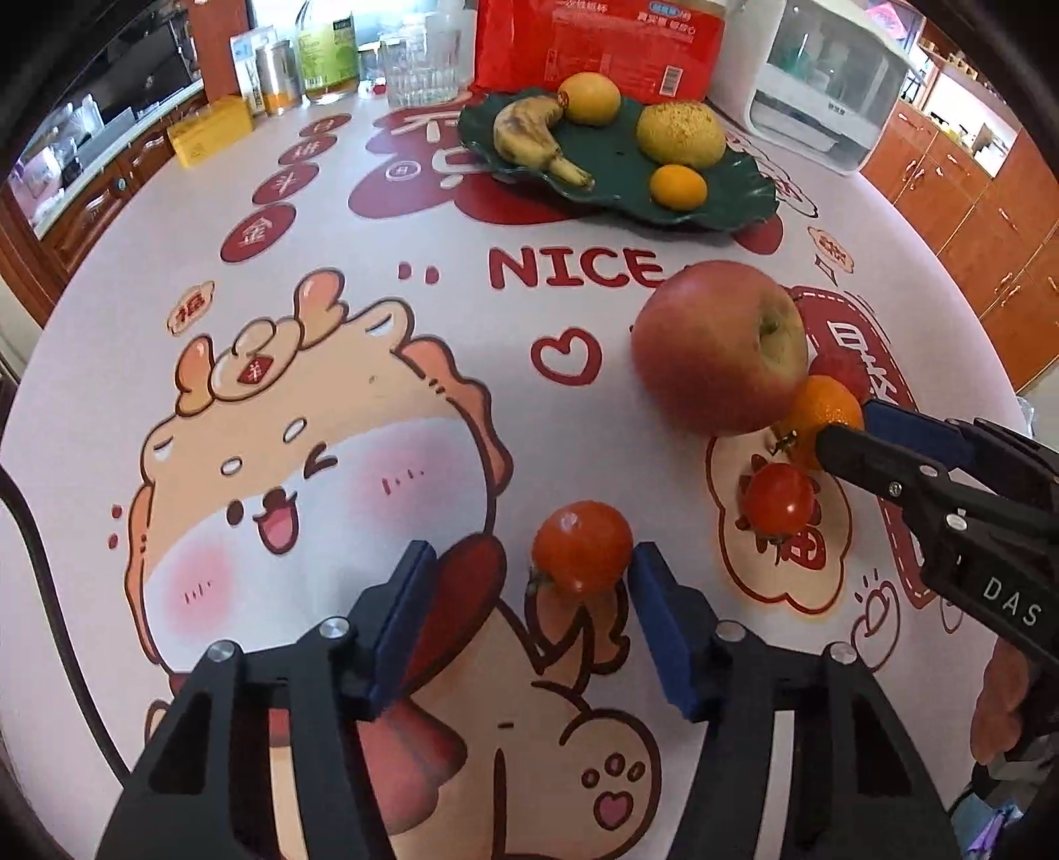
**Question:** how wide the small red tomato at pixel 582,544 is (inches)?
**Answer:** Best guess: 1.1 inches.

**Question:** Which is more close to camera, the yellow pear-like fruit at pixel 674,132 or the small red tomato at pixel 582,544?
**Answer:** Closer: the small red tomato

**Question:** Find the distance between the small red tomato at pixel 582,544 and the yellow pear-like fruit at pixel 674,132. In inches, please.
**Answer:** Approximately 10.5 inches.

